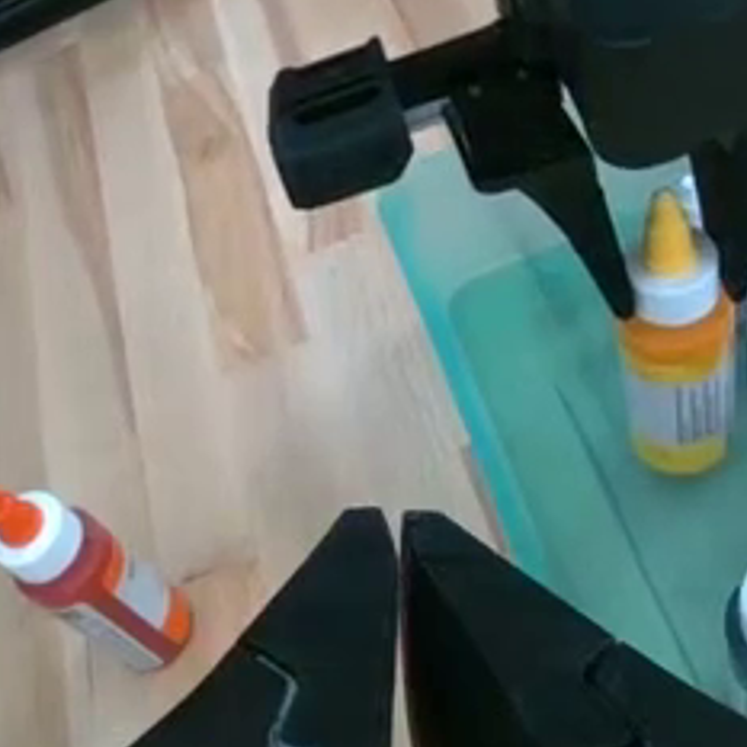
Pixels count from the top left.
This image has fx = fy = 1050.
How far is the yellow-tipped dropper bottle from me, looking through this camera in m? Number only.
0.313

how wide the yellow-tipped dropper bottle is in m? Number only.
0.034

